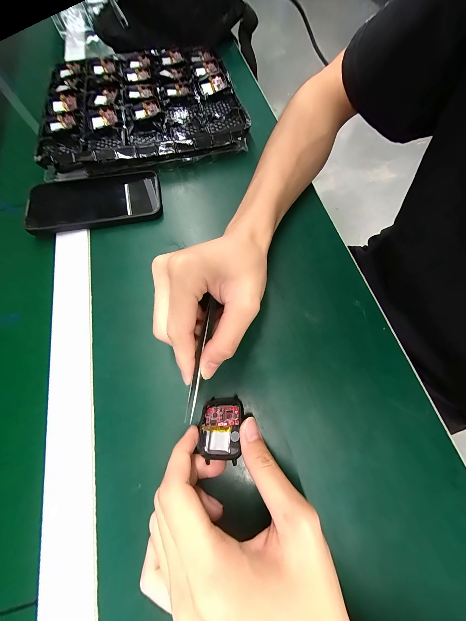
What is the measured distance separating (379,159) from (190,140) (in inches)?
54.52

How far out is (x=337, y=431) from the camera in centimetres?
18.7

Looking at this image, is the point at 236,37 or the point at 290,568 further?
the point at 236,37

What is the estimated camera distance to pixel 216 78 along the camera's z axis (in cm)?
33.5

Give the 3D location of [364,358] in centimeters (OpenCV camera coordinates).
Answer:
(12.5, 4.6, 20.8)

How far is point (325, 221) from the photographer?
266mm

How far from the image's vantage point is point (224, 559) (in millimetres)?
113

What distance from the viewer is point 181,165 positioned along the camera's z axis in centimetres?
30.8

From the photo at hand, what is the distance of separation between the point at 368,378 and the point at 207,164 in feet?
1.095

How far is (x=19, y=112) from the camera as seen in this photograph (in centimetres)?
97.7

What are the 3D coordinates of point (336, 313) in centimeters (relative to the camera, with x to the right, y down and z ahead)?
(10.7, 0.4, 22.8)

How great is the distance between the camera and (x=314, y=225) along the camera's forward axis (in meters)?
0.260

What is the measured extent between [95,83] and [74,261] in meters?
0.306

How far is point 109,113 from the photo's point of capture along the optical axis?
31.2 cm

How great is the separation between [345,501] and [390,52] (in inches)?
17.13

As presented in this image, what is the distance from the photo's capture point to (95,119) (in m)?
0.313

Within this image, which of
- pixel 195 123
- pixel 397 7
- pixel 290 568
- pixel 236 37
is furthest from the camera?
pixel 236 37

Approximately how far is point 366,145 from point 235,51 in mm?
1035

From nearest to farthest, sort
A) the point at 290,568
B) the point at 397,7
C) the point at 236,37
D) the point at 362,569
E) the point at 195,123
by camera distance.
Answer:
the point at 290,568
the point at 362,569
the point at 397,7
the point at 195,123
the point at 236,37

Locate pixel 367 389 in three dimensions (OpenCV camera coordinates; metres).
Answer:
(0.123, 0.072, 0.199)

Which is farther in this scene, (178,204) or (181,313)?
(178,204)

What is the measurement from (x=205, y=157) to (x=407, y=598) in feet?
1.534
